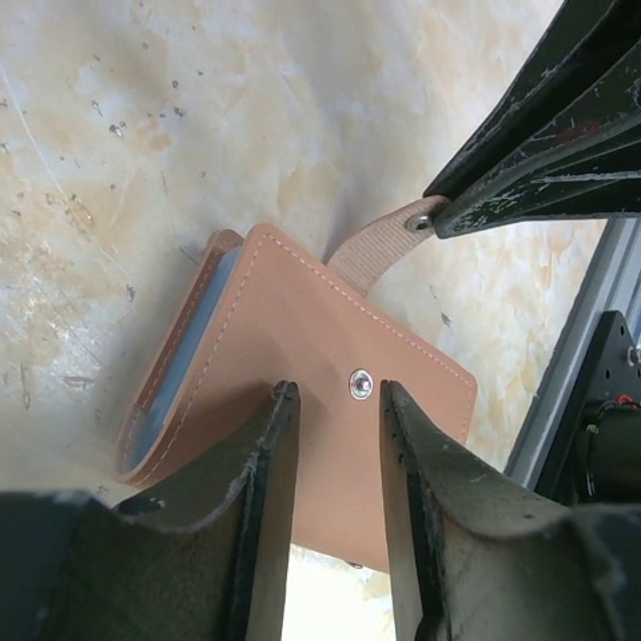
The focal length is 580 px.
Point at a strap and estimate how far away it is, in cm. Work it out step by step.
Location: (387, 239)
Opposite edges: (376, 220), (406, 254)
Size in the image = √((406 - 376)² + (254 - 220)²) = 45 px
Physical size ≈ 1.6 cm
Depth = focal length · physical size / size in the image = 580 · 1.6 / 45 = 20.6 cm
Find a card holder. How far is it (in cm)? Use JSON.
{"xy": [274, 323], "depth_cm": 15.4}
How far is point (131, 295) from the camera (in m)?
0.152
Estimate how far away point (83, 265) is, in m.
0.143
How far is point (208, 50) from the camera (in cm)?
17.3
